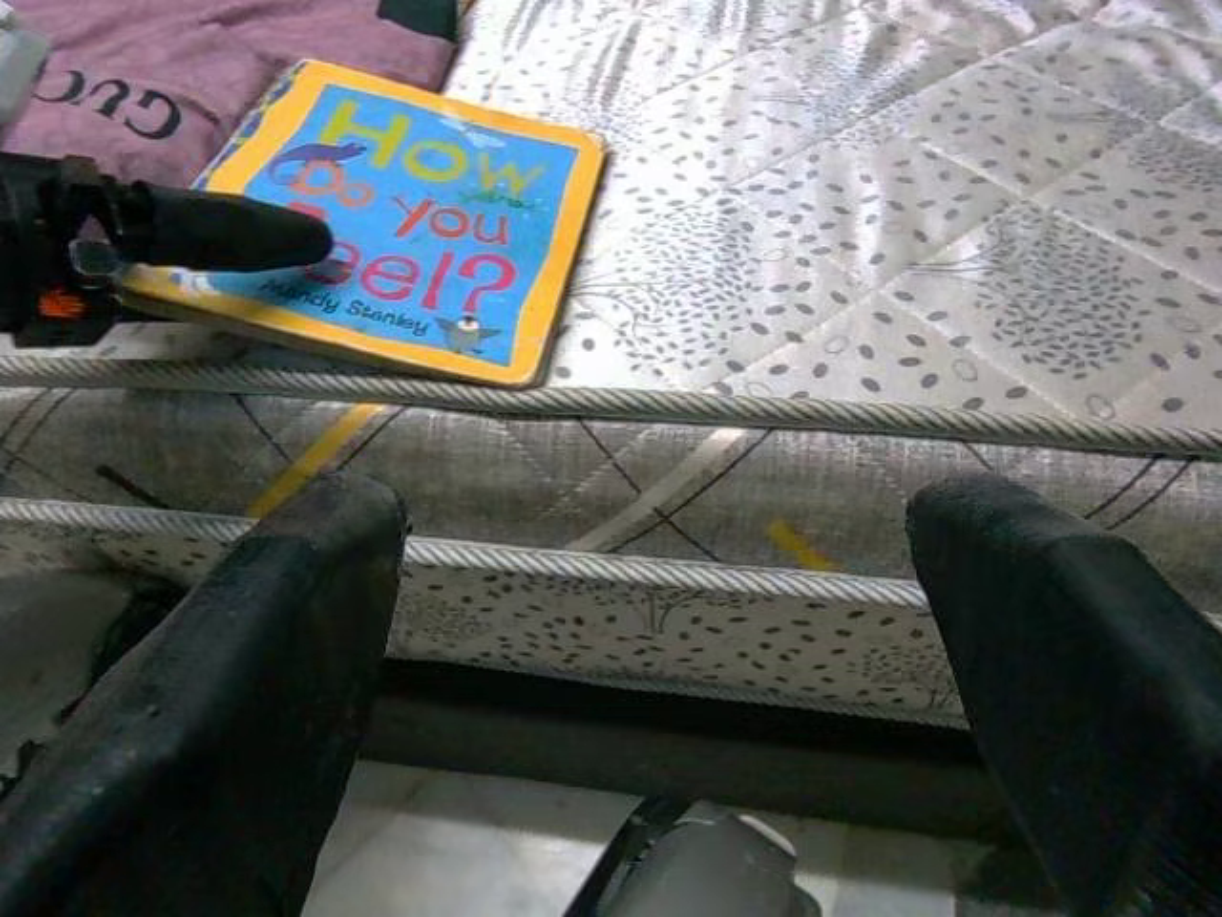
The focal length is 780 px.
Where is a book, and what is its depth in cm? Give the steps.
Location: (451, 201)
Edge pixels: (201, 176), (566, 274)
Apparent span = sqrt((566 - 201)^2 + (274 - 176)^2) = 378 px
Physical span ≈ 17.2 cm
Depth = focal length * physical span / apparent span = 780 * 17.2 / 378 = 35.5 cm
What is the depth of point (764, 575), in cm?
31.9
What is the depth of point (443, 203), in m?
0.375
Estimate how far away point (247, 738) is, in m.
0.060
